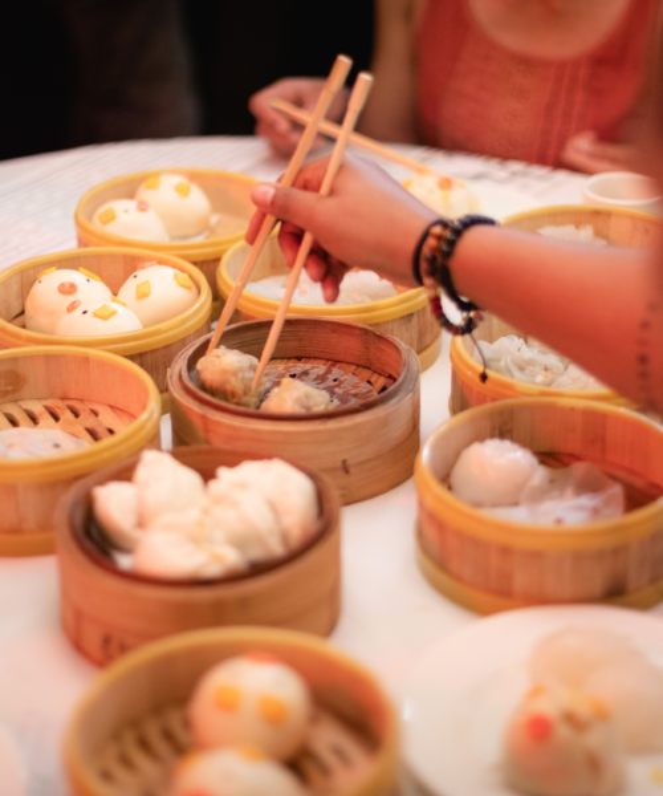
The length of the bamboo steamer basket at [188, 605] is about 148 millimetres.
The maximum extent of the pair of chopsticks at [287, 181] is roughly 219 millimetres.
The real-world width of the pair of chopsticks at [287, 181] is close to 30 millimetres.
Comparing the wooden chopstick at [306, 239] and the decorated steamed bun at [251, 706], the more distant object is the wooden chopstick.
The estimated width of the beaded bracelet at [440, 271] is 68 millimetres.
